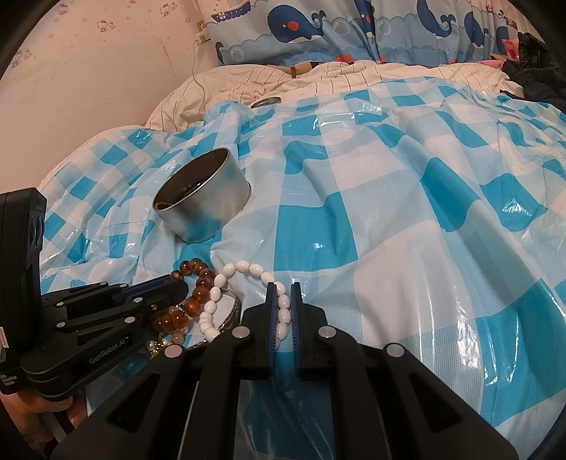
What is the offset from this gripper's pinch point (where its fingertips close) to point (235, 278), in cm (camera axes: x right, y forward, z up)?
(-3.3, 1.0, 1.0)

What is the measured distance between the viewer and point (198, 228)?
0.189 m

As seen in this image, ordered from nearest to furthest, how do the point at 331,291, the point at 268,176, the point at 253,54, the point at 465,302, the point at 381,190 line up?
the point at 465,302 → the point at 331,291 → the point at 381,190 → the point at 268,176 → the point at 253,54

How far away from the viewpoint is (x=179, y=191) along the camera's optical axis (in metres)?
0.238

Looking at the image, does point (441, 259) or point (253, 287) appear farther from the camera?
point (253, 287)

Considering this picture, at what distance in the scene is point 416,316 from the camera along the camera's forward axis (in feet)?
0.247

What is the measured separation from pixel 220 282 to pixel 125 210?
0.240 metres

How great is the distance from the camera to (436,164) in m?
0.118

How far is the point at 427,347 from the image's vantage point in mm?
66

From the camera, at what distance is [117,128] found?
1.410 feet

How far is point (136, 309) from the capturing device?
10.7cm

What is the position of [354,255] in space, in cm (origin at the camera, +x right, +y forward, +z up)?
(4.2, 12.5, -1.0)

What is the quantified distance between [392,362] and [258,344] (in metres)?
0.050

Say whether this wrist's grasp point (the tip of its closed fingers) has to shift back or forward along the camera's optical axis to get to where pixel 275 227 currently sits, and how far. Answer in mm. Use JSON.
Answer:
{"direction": "forward", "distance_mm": 29}

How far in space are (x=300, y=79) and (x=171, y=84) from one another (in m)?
0.759

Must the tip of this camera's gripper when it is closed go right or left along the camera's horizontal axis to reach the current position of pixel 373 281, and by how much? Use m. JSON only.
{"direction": "right", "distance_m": 0.043}

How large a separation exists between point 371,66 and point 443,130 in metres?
0.777

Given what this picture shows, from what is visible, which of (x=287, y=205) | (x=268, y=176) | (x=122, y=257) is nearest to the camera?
(x=287, y=205)

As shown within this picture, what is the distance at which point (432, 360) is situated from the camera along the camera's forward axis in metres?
0.062

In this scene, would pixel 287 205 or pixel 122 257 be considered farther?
pixel 122 257

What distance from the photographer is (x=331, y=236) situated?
0.467 feet

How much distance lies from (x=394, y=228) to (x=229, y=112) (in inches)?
14.86

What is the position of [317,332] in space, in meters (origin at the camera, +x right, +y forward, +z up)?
(0.013, 0.079, -0.037)

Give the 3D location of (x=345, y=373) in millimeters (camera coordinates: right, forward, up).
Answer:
(19, 57, -43)

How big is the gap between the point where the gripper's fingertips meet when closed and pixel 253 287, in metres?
0.021

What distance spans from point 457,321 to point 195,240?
209 mm

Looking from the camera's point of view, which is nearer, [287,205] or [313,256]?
[313,256]
